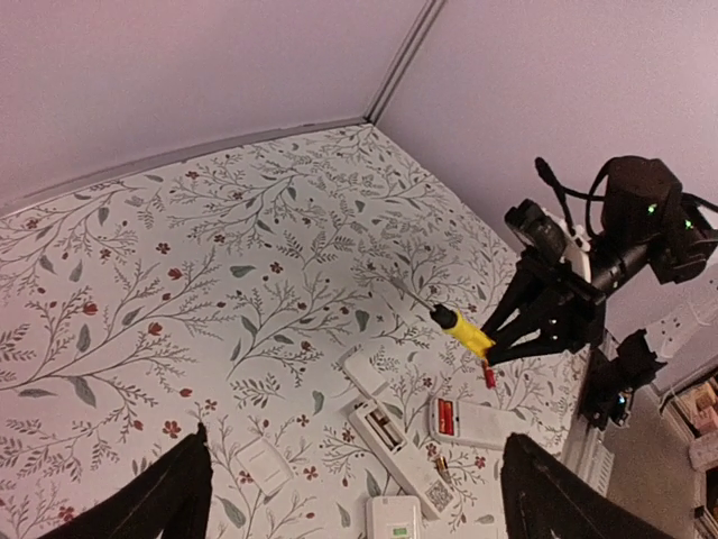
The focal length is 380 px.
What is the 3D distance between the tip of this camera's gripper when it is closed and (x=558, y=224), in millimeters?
233

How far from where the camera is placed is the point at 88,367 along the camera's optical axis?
0.290 meters

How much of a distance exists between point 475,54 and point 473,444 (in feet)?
2.449

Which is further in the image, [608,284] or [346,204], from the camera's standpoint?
[346,204]

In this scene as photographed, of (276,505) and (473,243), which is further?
(473,243)

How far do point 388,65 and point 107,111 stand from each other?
0.635 metres

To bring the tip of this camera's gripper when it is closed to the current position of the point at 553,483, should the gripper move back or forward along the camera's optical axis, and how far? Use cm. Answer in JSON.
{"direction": "back", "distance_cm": 2.8}

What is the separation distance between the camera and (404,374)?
45.0cm

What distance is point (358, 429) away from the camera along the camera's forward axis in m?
0.368

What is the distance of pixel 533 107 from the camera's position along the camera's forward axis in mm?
691

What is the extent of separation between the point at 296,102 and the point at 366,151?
17.5 centimetres

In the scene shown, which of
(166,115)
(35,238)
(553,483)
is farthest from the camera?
(166,115)

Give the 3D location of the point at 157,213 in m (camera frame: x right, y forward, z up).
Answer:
(-0.250, 0.438, 0.063)

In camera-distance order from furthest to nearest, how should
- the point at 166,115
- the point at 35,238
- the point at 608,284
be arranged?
1. the point at 166,115
2. the point at 35,238
3. the point at 608,284

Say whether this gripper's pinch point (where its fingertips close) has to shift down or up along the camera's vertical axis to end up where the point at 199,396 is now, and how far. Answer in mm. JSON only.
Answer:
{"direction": "down", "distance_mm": 74}

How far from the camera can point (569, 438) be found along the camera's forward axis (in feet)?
1.618

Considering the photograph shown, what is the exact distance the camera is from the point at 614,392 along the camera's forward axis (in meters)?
0.554

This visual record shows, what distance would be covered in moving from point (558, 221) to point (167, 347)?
0.365 meters

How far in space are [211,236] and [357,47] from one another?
1.608ft

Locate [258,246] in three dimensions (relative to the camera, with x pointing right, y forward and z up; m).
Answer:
(-0.124, 0.480, 0.023)

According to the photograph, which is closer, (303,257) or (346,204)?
(303,257)

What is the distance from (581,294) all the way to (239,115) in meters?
0.563

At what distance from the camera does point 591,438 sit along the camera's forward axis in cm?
51.2

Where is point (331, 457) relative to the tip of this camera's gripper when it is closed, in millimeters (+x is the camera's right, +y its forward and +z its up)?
(-24, 252, -139)

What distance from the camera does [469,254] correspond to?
68.6 cm

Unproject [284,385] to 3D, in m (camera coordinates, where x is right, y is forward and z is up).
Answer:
(-0.073, 0.376, -0.125)

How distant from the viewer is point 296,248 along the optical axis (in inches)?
19.91
